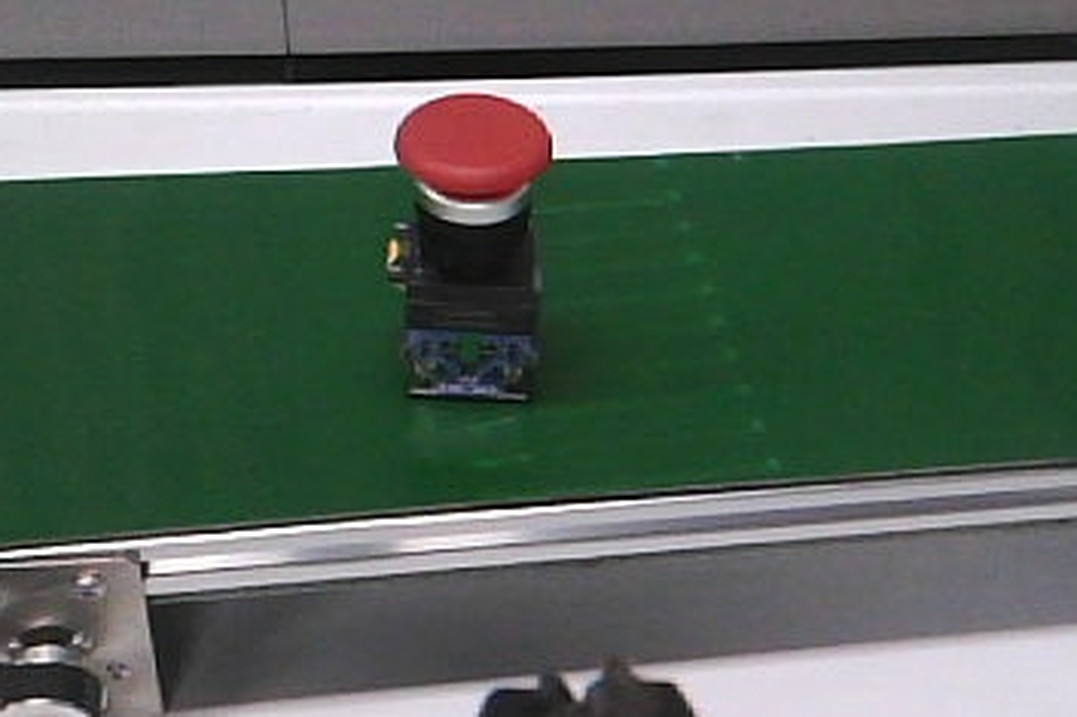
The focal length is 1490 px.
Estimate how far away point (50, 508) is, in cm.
36.5
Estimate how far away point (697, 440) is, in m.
0.395
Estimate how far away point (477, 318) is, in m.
0.378
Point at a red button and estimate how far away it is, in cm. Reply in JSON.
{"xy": [471, 147], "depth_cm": 35.5}
